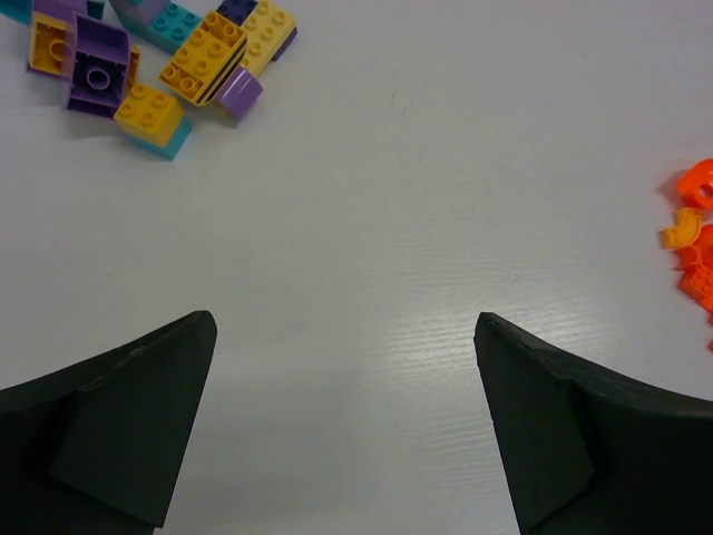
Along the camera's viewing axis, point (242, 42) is 29.9cm out.
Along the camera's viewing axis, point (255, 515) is 27.1cm out.
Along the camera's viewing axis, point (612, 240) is 33.7cm out.
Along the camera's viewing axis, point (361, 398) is 29.4cm out.
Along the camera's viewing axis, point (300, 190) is 33.0cm out.
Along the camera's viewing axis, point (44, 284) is 29.8cm out.
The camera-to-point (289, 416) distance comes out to 28.8cm.
